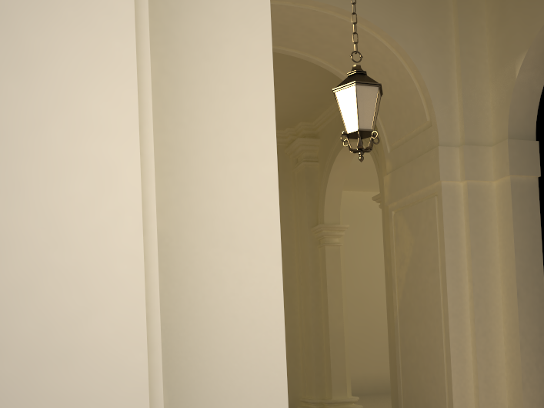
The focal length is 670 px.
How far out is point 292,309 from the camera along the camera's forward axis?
15276mm

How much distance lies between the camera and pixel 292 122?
15433mm

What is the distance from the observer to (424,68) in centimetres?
860

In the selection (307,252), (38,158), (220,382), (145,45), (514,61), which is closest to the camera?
(38,158)

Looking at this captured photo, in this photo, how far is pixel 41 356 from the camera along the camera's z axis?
203 centimetres

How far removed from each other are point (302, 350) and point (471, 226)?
25.0 feet

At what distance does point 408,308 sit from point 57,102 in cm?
738

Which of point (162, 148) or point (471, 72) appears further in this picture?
point (471, 72)

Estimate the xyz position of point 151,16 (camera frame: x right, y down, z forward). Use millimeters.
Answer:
(-464, -713, 2804)

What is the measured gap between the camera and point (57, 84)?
2228mm

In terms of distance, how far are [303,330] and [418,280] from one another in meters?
6.67

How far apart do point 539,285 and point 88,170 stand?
703cm

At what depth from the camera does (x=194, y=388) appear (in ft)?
8.29

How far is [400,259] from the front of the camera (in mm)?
9232

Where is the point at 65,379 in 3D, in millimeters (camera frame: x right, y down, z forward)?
(-635, 537, 2031)

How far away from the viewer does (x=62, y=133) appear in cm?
220

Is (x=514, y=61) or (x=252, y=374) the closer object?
(x=252, y=374)

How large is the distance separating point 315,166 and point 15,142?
43.8 ft

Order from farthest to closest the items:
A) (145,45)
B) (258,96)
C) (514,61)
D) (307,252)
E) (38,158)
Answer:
(307,252), (514,61), (258,96), (145,45), (38,158)

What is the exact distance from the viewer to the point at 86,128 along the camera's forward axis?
2.23m

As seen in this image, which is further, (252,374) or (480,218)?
(480,218)

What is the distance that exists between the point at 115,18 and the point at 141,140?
0.39 metres

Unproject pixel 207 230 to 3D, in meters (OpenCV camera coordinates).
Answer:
(-0.25, 0.11, 2.68)
